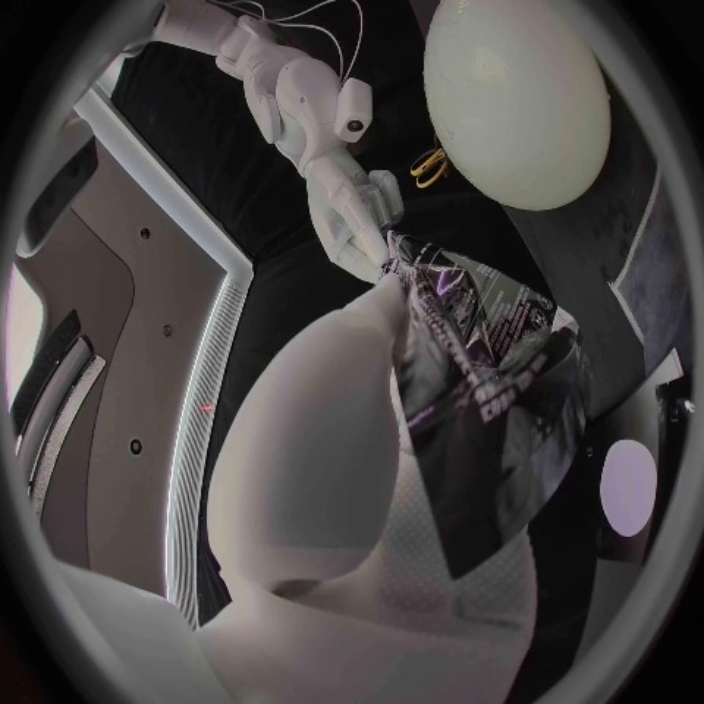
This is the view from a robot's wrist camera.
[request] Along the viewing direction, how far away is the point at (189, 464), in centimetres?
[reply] Approximately 95.6 centimetres.
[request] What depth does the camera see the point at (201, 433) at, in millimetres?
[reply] That's 1064 millimetres.
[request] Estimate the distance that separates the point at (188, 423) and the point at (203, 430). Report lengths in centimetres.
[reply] I'd say 11.0 centimetres.
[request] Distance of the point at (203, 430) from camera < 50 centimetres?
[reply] no
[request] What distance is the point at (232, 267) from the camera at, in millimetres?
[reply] 1375 millimetres.
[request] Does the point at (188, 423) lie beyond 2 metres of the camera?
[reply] no
